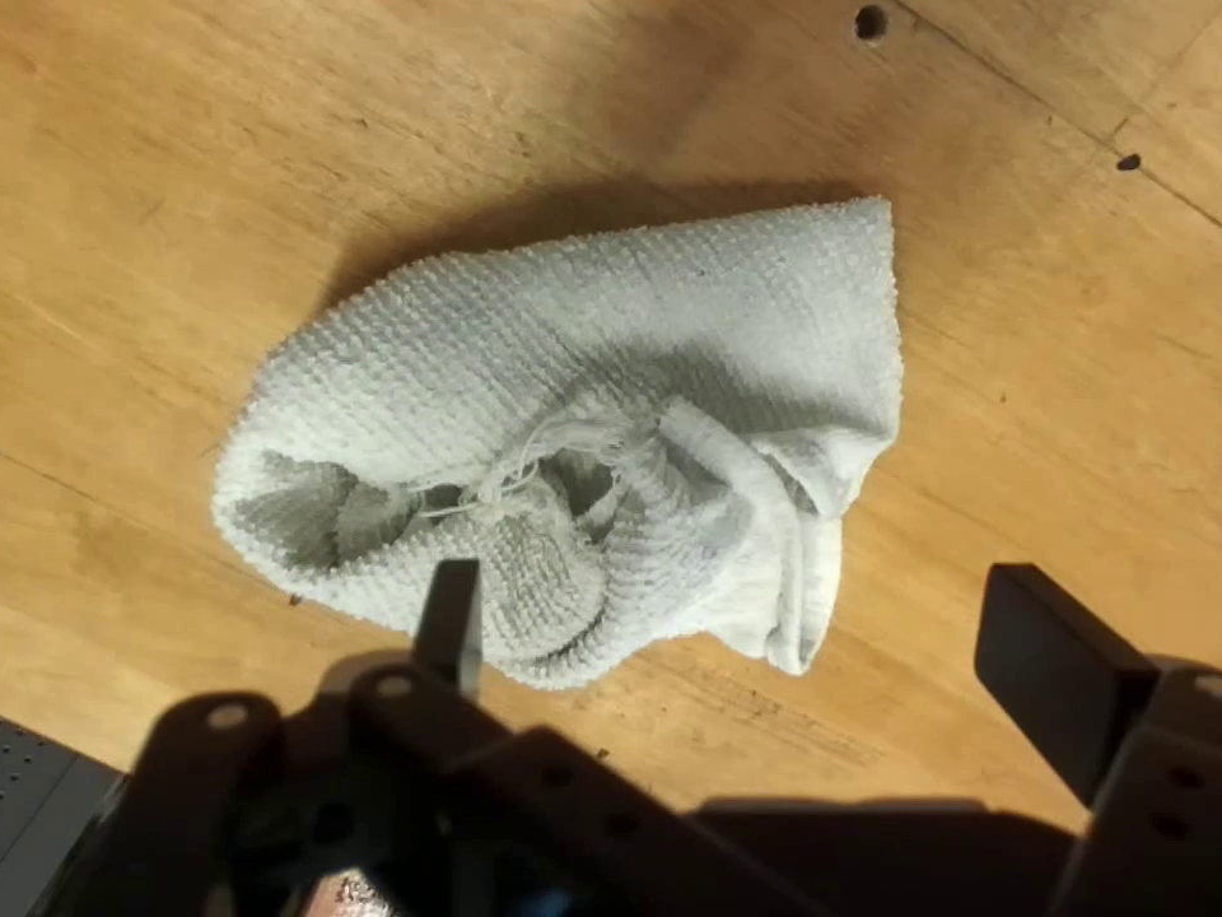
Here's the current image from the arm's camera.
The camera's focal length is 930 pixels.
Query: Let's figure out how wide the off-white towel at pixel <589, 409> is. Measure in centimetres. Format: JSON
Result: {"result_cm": 13.6}
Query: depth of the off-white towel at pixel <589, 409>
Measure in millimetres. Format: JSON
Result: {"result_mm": 276}
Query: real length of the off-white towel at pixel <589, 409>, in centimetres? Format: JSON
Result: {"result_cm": 21.2}
